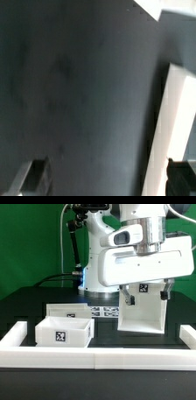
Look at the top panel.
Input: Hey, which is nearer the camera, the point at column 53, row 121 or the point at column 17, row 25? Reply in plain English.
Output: Comparing how far the point at column 53, row 121 and the point at column 17, row 25 are from the camera, the nearer is the point at column 17, row 25.
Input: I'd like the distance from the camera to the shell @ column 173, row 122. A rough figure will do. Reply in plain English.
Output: Relative to the camera, the shell @ column 173, row 122 sits at a depth of 156mm.
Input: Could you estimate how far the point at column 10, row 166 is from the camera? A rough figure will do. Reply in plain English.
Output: The estimated depth of the point at column 10, row 166 from the camera is 174mm.
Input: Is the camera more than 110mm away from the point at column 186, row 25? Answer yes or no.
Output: yes
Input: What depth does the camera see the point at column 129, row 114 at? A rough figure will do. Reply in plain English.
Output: The point at column 129, row 114 is at a depth of 180mm.
